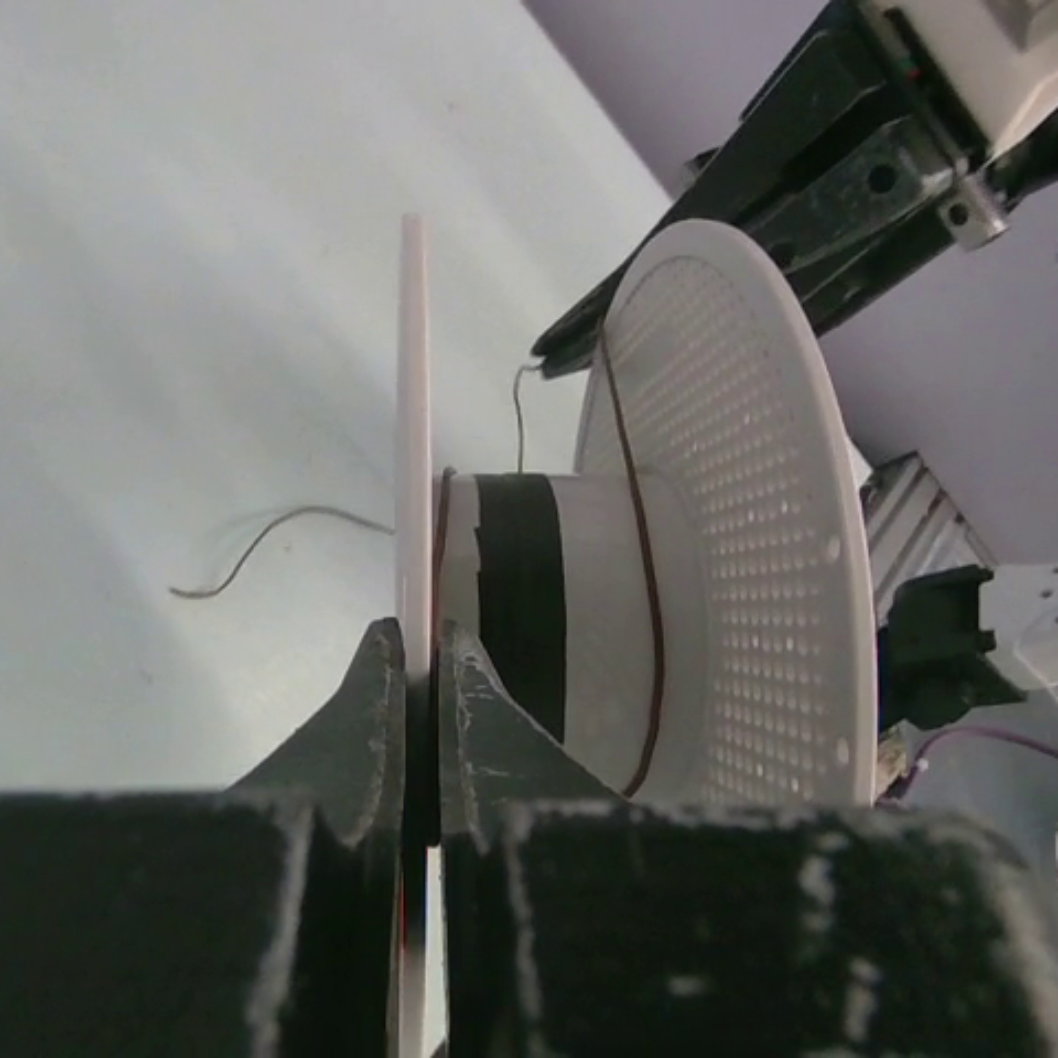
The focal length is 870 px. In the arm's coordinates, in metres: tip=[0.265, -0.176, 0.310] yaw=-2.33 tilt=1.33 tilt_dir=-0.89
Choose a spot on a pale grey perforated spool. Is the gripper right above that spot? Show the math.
Pale grey perforated spool: at (726, 386)
Spot straight below the gripper: (132, 800)
Error right in the picture ≈ 0.060 m
Error up in the picture ≈ 0.054 m
Picture right, in the arm's axes = (cos(yaw), sin(yaw)) = (cos(-2.33), sin(-2.33)) = (-0.688, -0.725)
Picture up, in the arm's axes = (-sin(yaw), cos(yaw)) = (0.725, -0.688)
Move = error right × picture right + error up × picture up = 0.060 × (-0.688, -0.725) + 0.054 × (0.725, -0.688) = (-0.002, -0.081) m
Target = tip + move = (0.265, -0.176) + (-0.002, -0.081) = (0.263, -0.257) m
Distance to move = √((-0.002)² + (-0.081)²) = 0.081 m
Lined up (within 0.02 m)? 0.081 ≥ 0.02, so no
